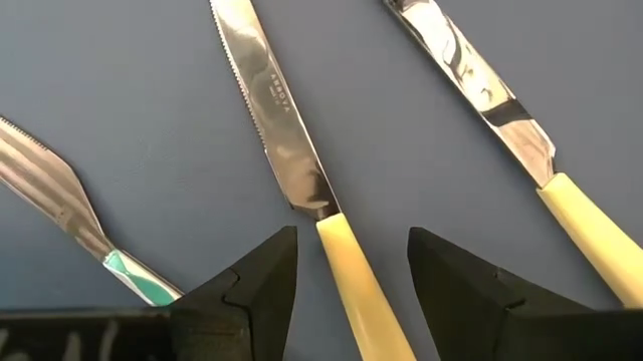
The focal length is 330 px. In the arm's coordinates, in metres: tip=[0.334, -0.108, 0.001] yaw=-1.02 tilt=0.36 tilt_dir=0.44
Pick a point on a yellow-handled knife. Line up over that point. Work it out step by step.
Yellow-handled knife: at (613, 252)
Spot straight below the gripper: (354, 240)
Offset right in the image ≈ 0.078 m
Offset up in the image ≈ -0.002 m
Image right, in the arm's axes = (cos(yaw), sin(yaw)) = (cos(-1.02), sin(-1.02)) = (0.523, -0.852)
Image up, in the arm's axes = (-sin(yaw), cos(yaw)) = (0.852, 0.523)
Move = offset right · image right + offset up · image up = 0.078 · (0.523, -0.852) + (-0.002) · (0.852, 0.523) = (0.039, -0.068) m
New position = tip + move = (0.334, -0.108) + (0.039, -0.068) = (0.373, -0.176) m
Length of the move = √(0.039² + (-0.068)²) = 0.078 m
Lined up to begin with (within 0.02 m)? 0.078 ≥ 0.02, so no
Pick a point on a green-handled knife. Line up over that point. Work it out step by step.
Green-handled knife: at (36, 173)
Spot straight below the gripper: (354, 240)
Offset right in the image ≈ -0.109 m
Offset up in the image ≈ 0.023 m
Image right, in the arm's axes = (cos(yaw), sin(yaw)) = (cos(-1.02), sin(-1.02)) = (0.523, -0.852)
Image up, in the arm's axes = (-sin(yaw), cos(yaw)) = (0.852, 0.523)
Move = offset right · image right + offset up · image up = -0.109 · (0.523, -0.852) + 0.023 · (0.852, 0.523) = (-0.037, 0.105) m
New position = tip + move = (0.334, -0.108) + (-0.037, 0.105) = (0.297, -0.003) m
Length of the move = √((-0.037)² + 0.105²) = 0.111 m
Lined up to begin with (within 0.02 m)? 0.111 ≥ 0.02, so no
